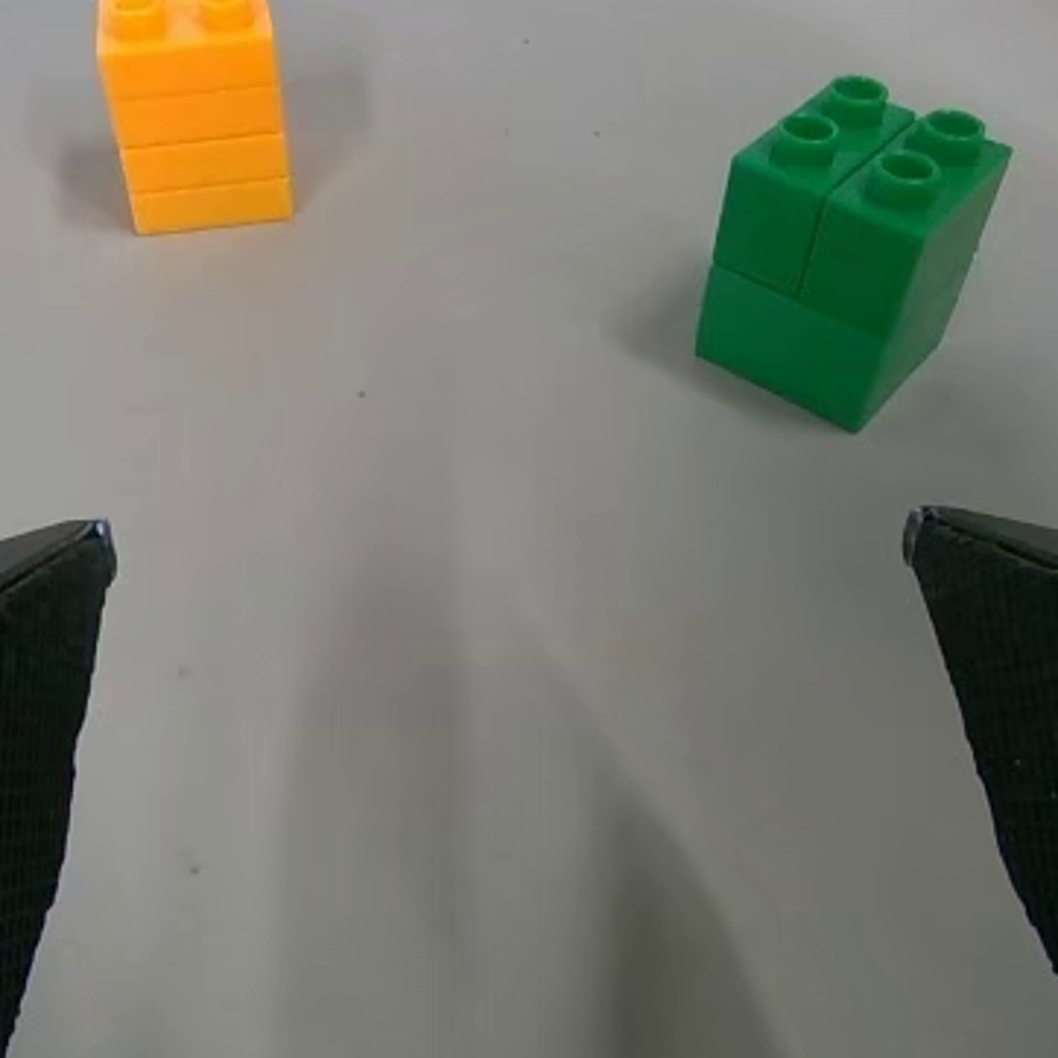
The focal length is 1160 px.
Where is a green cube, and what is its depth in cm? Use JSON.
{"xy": [854, 249], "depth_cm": 17.0}
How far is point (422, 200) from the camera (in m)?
0.246
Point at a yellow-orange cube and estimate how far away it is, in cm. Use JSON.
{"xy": [197, 94], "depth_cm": 21.5}
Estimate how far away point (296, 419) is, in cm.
19.9
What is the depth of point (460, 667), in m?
0.161
